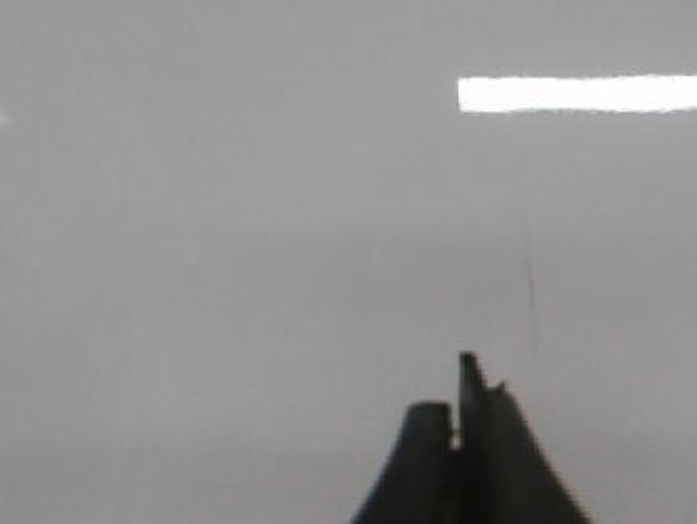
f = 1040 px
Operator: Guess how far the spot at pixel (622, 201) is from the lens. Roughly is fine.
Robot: approx. 299 millimeters
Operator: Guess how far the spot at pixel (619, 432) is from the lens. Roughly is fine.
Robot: approx. 301 millimeters
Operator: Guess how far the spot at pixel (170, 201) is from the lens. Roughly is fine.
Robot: approx. 328 millimeters
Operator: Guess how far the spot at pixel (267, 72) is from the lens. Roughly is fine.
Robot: approx. 320 millimeters
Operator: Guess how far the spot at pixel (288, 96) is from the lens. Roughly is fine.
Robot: approx. 319 millimeters
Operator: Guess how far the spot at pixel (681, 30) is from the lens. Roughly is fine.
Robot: approx. 295 millimeters
